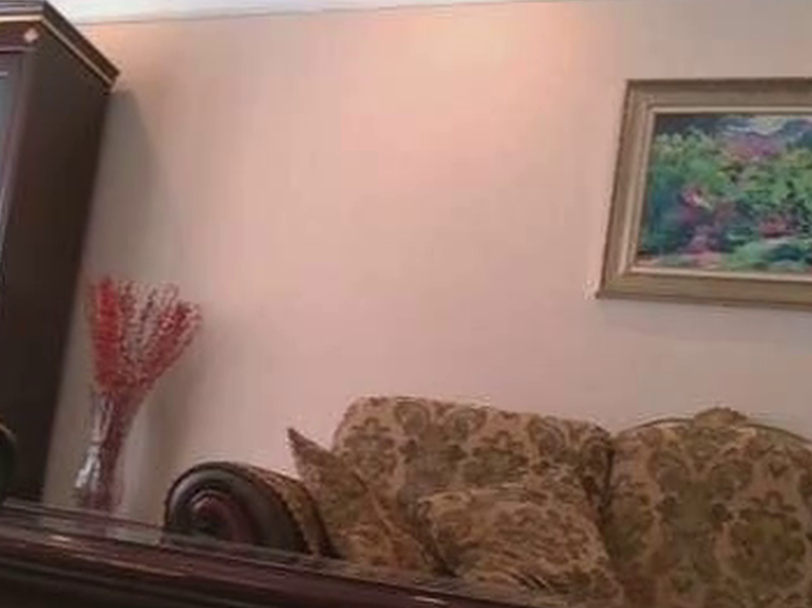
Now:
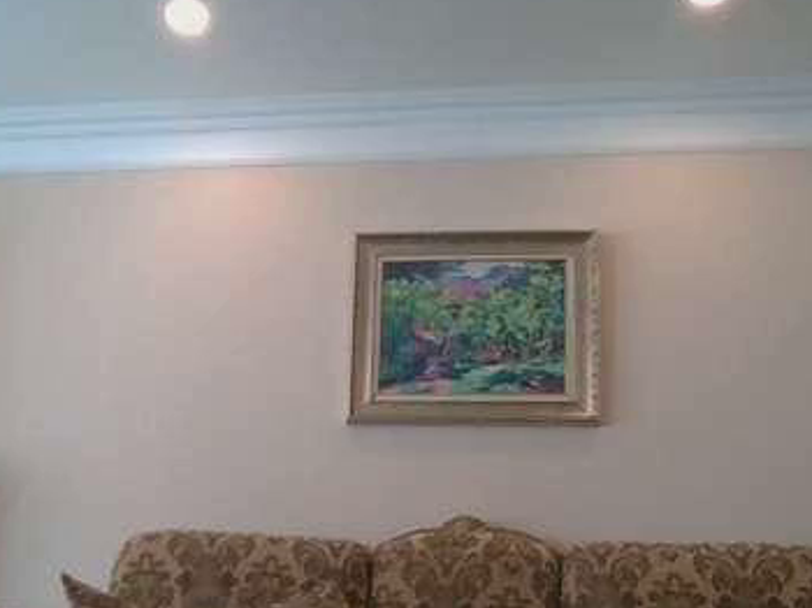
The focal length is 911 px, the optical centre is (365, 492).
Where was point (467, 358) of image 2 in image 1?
[744, 229]
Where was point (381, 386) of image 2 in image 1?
[638, 256]
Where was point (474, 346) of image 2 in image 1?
[753, 215]
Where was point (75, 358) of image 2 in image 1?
[310, 212]
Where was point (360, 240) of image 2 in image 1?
[631, 87]
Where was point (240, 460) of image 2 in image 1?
[474, 329]
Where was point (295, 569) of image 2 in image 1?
[529, 448]
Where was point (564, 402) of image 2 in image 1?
out of view
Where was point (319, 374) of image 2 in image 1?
[569, 240]
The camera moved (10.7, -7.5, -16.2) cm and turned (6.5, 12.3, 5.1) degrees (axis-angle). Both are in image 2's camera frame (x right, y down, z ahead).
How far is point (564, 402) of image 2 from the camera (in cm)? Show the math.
Same point in image 1: out of view, so can't triangulate
Depth by eye: about 286.4 cm
